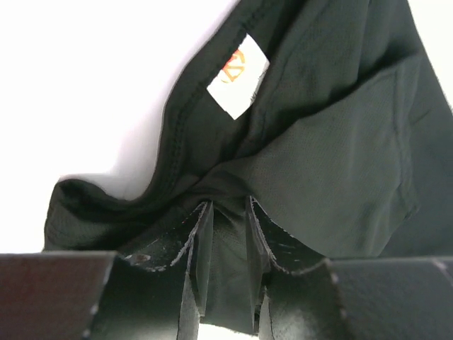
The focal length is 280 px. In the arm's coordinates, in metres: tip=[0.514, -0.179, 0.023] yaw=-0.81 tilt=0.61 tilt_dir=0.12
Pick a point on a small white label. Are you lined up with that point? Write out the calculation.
Small white label: at (236, 76)
Where the gripper would land if lowered vertically: (224, 203)
Offset right in the image ≈ 0.007 m
Offset up in the image ≈ 0.065 m
Image right, in the arm's axes = (cos(yaw), sin(yaw)) = (cos(-0.81), sin(-0.81)) = (0.689, -0.724)
Image up, in the arm's axes = (-sin(yaw), cos(yaw)) = (0.724, 0.689)
Move = offset right × image right + offset up × image up = 0.007 × (0.689, -0.724) + 0.065 × (0.724, 0.689) = (0.052, 0.040) m
New position = tip + move = (0.514, -0.179) + (0.052, 0.040) = (0.566, -0.139) m
Distance to move = √(0.052² + 0.040²) = 0.066 m
Lined up (within 0.02 m)? 0.066 ≥ 0.02, so no
